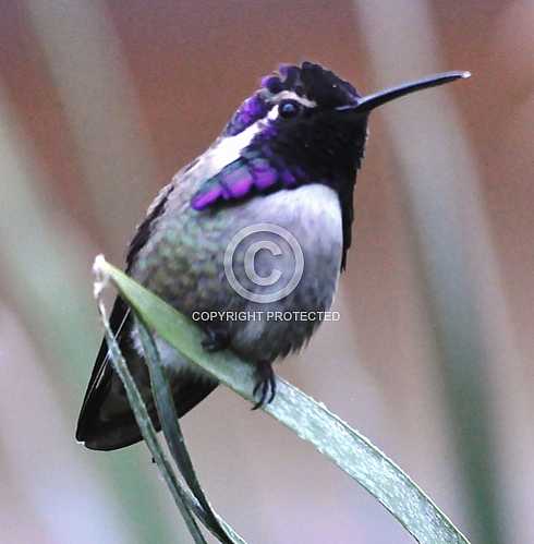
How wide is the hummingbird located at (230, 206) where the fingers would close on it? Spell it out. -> three centimetres
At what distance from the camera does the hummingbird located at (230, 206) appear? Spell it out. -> twenty-one centimetres
